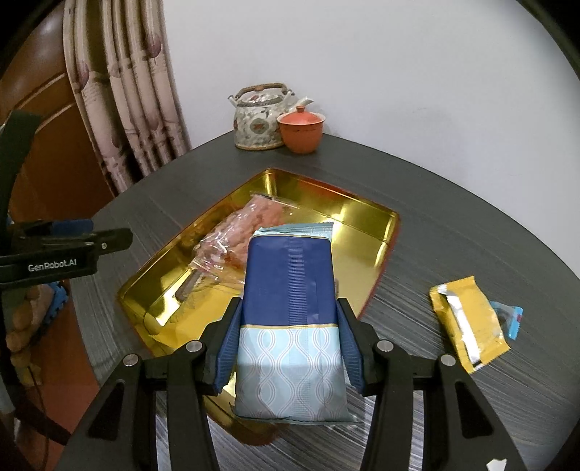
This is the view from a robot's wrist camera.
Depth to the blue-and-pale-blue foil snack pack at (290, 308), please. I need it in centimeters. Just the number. 10.4
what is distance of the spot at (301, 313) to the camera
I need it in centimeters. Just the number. 10.3
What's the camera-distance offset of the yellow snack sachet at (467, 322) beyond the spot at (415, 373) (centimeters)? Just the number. 8.8
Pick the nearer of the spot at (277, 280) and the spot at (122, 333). spot at (277, 280)
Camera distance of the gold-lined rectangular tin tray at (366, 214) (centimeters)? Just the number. 23.2
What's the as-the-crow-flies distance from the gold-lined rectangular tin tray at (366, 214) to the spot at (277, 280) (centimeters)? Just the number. 15.9
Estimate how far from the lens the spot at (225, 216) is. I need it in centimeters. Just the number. 24.3
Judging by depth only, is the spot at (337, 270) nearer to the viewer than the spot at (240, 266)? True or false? false
